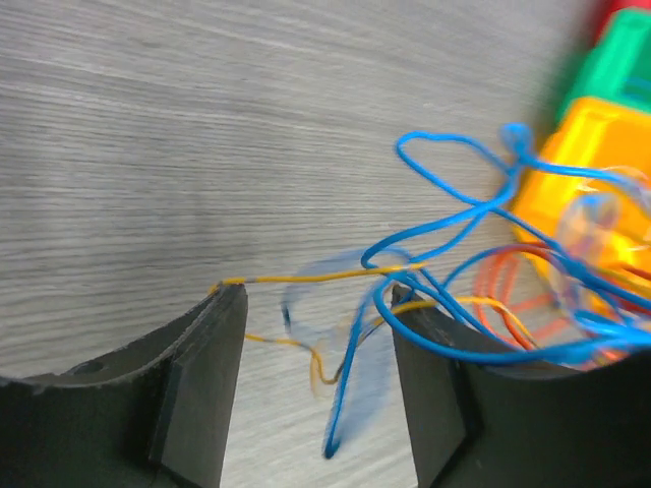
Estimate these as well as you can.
Which is closer to where the photo was taken from, pixel (161, 66) or pixel (328, 254)? -> pixel (161, 66)
Which sits closer to the camera, pixel (3, 339) or pixel (343, 32), in this frame? -> pixel (3, 339)
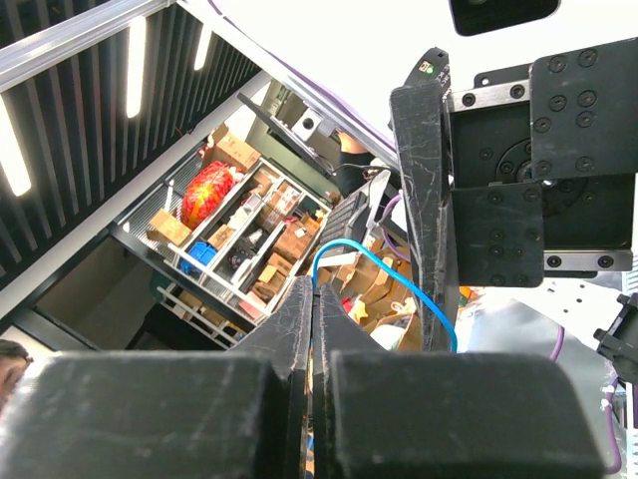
Which is closer to where the photo was taken from, pixel (589, 383) or pixel (210, 115)? -> pixel (589, 383)
Which sits closer to the camera, pixel (9, 107) or pixel (401, 147), in this frame? -> pixel (401, 147)
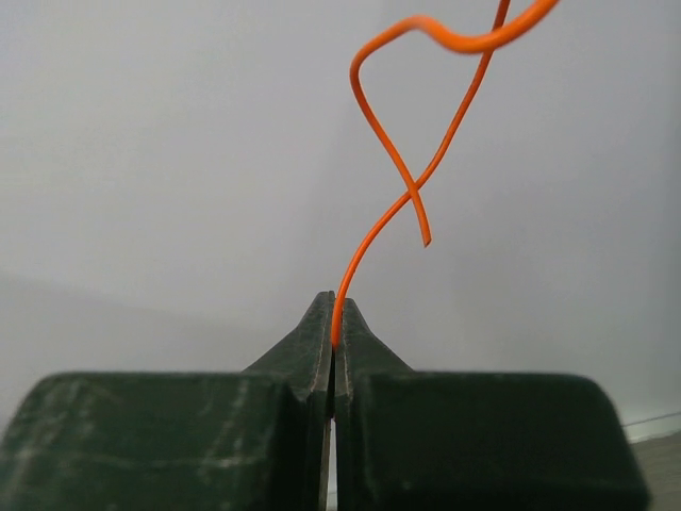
Which is closer to where the photo was taken from, pixel (641, 360) or pixel (150, 93)? -> pixel (150, 93)
Which sits closer to the camera, pixel (517, 303) or pixel (651, 416), in this frame? -> pixel (517, 303)
